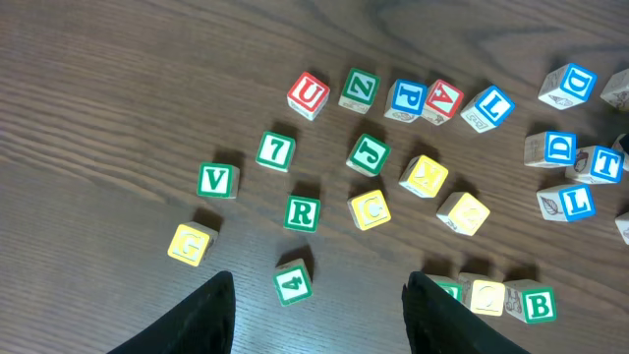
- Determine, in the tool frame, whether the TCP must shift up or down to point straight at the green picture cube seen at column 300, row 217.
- Move the gripper down.
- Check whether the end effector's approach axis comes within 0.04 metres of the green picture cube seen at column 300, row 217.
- No
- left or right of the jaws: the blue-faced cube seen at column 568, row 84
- right
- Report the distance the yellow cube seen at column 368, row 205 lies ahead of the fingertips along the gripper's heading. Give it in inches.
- I'd say 7.1 inches.
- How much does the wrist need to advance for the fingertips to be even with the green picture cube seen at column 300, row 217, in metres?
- That'd be 0.172 metres.
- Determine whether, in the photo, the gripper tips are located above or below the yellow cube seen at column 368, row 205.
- The gripper tips appear below the yellow cube seen at column 368, row 205 in the photo.
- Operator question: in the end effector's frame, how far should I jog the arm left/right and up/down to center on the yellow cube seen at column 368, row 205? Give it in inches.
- Move the gripper 1.8 inches to the right and 3.1 inches down.
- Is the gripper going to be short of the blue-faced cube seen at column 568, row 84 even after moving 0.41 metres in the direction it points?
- No
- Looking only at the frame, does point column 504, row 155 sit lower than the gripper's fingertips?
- No.
